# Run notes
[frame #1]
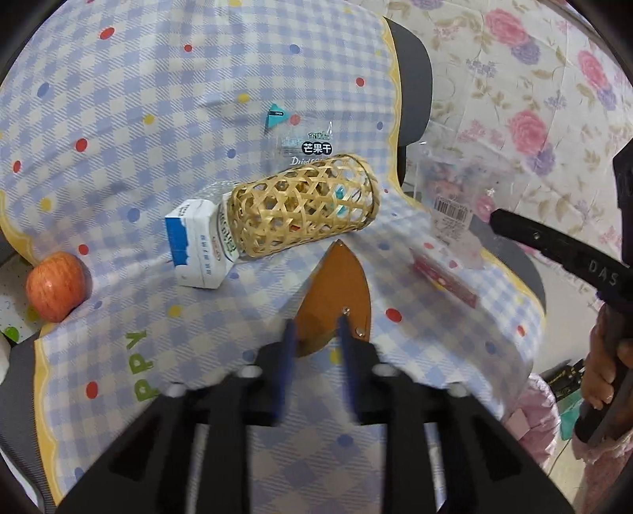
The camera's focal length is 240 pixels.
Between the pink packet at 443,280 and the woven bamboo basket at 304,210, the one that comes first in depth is the woven bamboo basket.
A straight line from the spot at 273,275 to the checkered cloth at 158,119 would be 7 inches long.
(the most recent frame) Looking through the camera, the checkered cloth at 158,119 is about 6 inches away.
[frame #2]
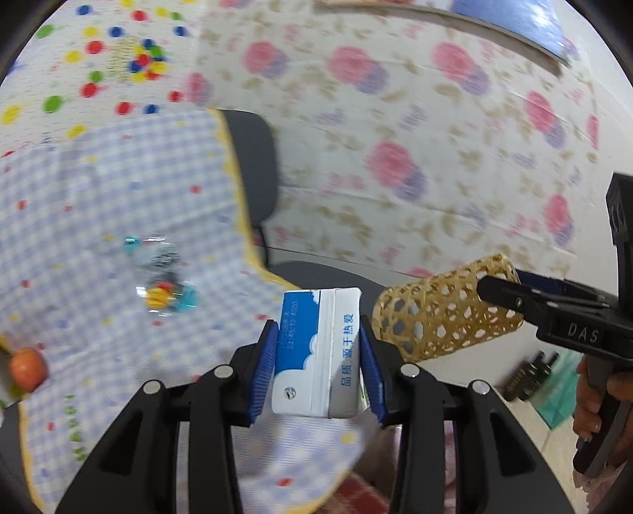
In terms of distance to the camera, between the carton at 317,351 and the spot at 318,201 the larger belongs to the spot at 318,201.
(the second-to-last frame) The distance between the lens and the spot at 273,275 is 9 inches.
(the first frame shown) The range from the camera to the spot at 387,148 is 15 inches.
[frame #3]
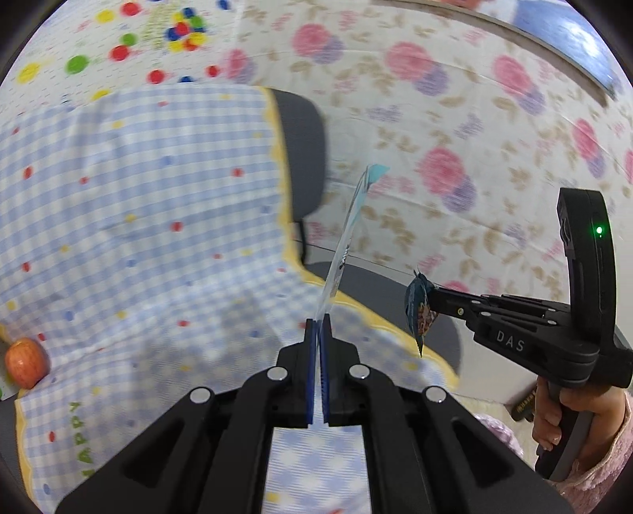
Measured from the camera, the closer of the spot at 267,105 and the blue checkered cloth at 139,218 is the blue checkered cloth at 139,218.
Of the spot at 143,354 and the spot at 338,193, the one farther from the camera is the spot at 338,193.
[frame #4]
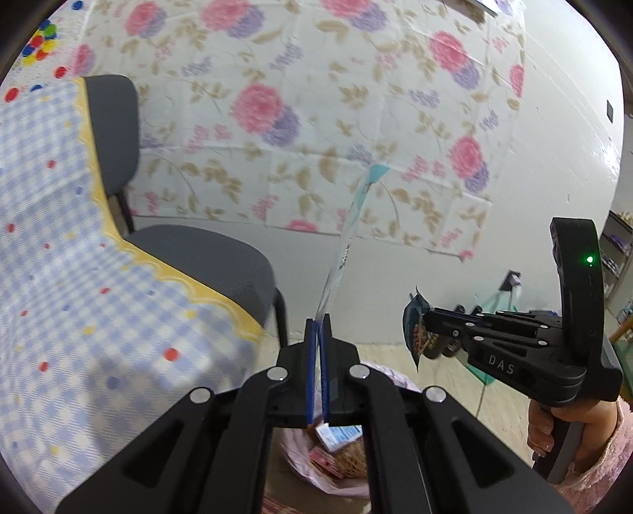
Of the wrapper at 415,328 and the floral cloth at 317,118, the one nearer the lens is the wrapper.
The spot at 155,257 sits 12 inches from the camera.
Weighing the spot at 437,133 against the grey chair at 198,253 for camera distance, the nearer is the grey chair at 198,253.
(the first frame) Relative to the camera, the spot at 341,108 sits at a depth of 11 inches.
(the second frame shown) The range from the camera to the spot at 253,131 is 18 inches.
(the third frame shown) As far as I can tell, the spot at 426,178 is 19 inches from the camera.
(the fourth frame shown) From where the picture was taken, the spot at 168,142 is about 17 inches away.
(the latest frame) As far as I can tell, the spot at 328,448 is 16 inches from the camera.
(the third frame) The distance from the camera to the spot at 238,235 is 15 inches.
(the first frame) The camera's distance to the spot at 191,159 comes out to 8 inches.
